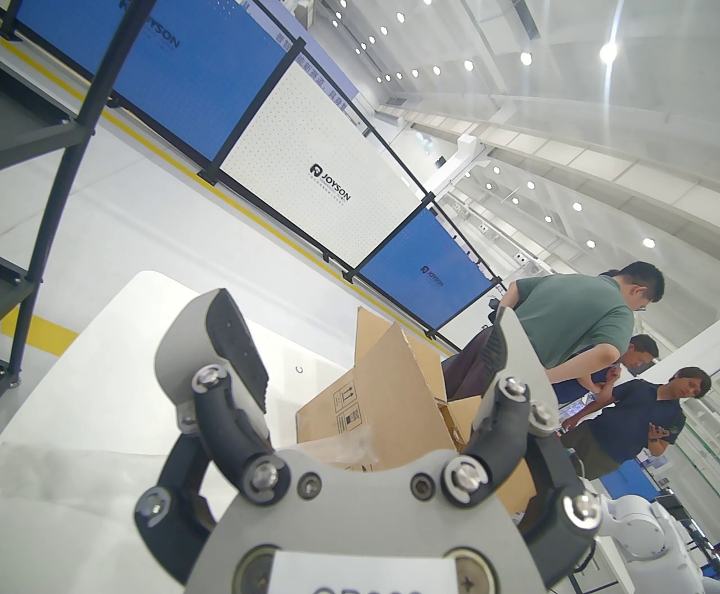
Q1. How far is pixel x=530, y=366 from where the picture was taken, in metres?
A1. 0.091

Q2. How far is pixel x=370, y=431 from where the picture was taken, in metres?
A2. 0.358

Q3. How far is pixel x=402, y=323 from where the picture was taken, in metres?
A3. 3.129

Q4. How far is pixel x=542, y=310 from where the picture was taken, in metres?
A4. 1.338

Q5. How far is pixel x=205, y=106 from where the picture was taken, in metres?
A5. 1.725

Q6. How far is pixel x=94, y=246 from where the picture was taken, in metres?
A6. 1.020

